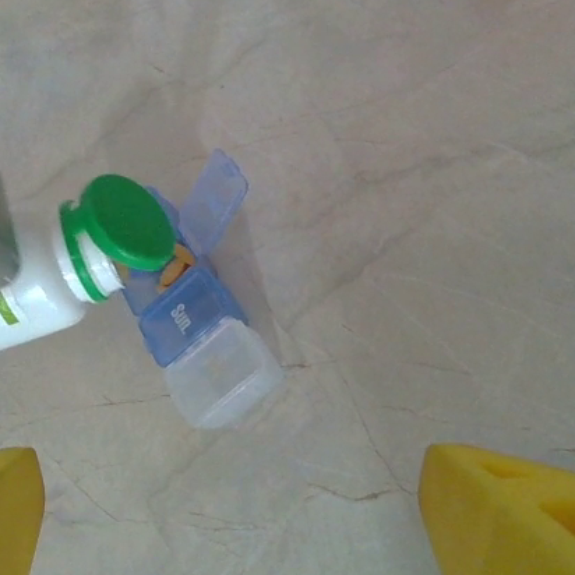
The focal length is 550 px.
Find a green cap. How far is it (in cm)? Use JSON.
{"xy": [124, 221], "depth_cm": 19.5}
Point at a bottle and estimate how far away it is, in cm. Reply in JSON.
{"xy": [74, 251], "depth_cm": 18.6}
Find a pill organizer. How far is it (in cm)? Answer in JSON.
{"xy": [218, 363], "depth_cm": 21.7}
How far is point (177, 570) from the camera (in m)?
0.21
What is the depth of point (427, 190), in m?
0.22
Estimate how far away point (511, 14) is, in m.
0.23
